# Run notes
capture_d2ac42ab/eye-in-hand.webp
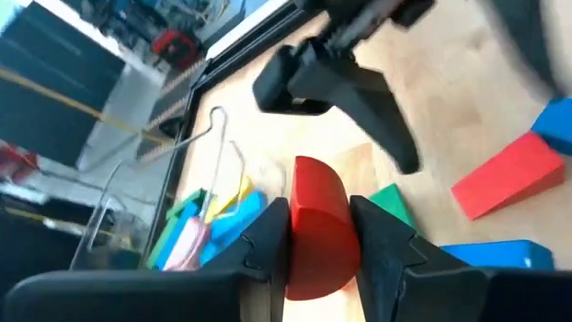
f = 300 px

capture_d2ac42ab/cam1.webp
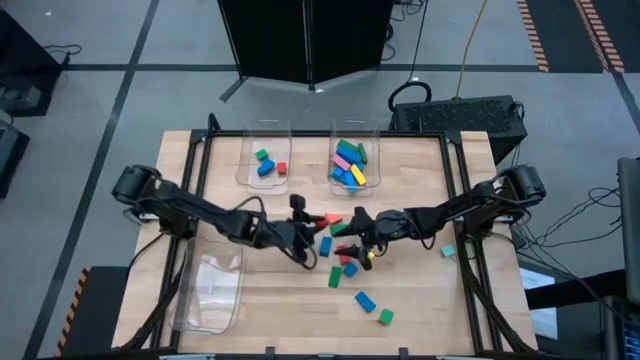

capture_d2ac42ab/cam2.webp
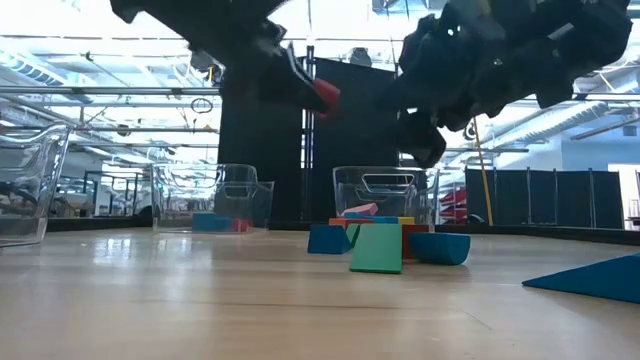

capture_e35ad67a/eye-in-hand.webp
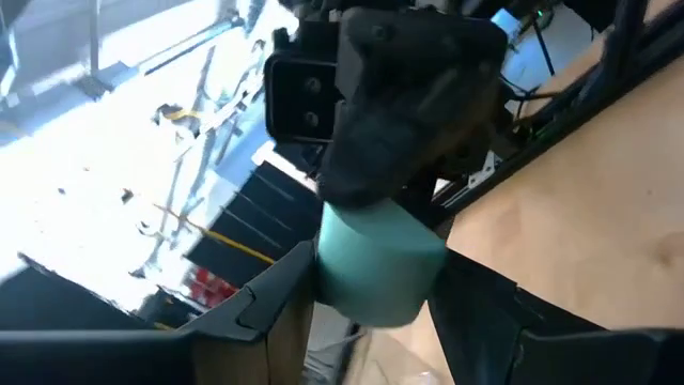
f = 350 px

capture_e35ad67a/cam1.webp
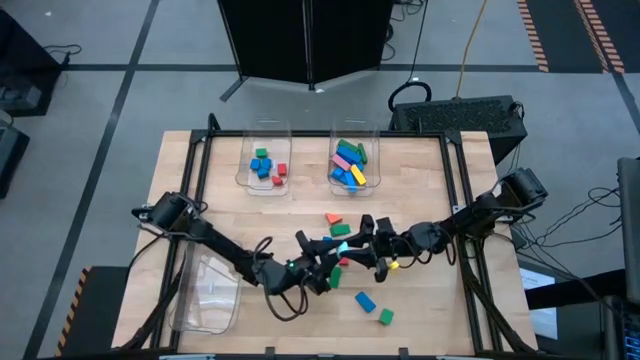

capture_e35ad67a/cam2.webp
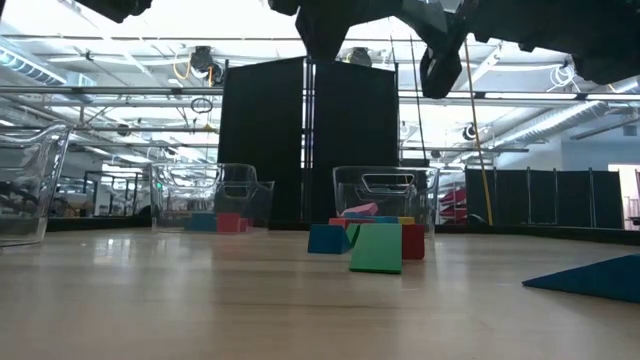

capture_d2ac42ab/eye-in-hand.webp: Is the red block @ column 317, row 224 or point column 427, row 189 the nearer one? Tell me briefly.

The red block @ column 317, row 224, it seems.

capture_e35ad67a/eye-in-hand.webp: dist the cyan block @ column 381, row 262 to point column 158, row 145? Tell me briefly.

approx 4.137m

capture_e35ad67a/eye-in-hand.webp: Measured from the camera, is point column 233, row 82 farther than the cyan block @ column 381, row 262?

Yes.

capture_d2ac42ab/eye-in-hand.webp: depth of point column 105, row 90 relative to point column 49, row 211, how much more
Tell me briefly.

Point column 105, row 90 is farther by 1.264m.

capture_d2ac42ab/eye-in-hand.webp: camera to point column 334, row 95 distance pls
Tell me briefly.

0.161m, roughly.

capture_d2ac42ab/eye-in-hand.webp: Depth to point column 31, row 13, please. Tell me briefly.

Roughly 3.608m.

